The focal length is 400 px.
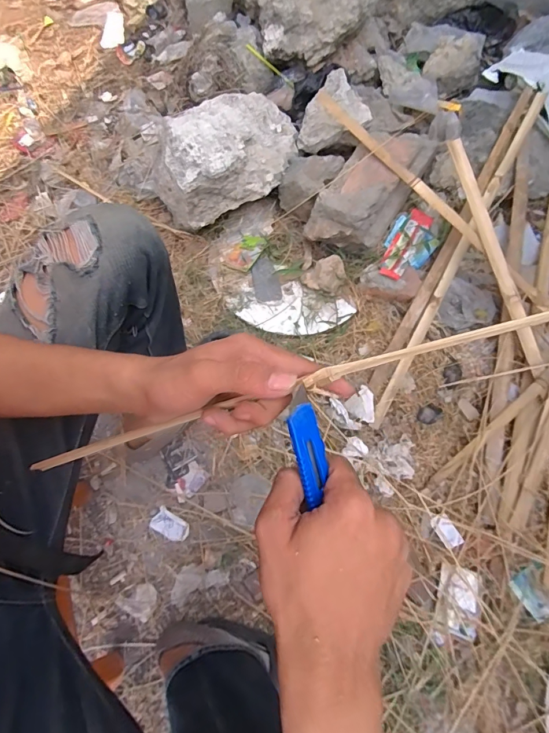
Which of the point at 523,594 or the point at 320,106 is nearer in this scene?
the point at 523,594

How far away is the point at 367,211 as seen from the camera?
801 millimetres

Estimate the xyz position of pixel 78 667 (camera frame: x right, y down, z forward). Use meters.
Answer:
(-0.195, 0.285, 0.420)

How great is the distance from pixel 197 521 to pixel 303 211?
68.5 cm

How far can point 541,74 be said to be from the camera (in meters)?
0.990

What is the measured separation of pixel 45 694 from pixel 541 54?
1.567 metres

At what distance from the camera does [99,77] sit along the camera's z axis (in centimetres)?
100.7

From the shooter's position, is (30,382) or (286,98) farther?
(286,98)

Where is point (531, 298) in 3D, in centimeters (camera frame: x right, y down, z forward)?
(50.5, -15.1, 85.0)

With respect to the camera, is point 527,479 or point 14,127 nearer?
point 527,479

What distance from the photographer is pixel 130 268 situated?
38.4cm

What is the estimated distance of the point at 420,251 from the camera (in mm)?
920

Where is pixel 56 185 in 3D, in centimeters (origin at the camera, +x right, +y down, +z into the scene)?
(-55.7, -46.6, 90.3)

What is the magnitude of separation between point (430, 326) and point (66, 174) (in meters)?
0.950

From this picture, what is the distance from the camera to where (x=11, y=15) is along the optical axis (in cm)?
102.6

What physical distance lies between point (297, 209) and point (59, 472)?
0.717 m

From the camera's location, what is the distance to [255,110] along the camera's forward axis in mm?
862

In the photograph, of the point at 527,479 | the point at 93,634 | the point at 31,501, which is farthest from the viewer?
the point at 527,479

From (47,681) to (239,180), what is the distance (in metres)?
0.820

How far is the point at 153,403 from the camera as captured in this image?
28.5cm

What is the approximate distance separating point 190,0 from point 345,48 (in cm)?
49.0

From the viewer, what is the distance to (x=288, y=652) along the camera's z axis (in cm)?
25.9

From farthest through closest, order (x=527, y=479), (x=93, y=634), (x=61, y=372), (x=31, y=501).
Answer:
1. (x=527, y=479)
2. (x=93, y=634)
3. (x=31, y=501)
4. (x=61, y=372)
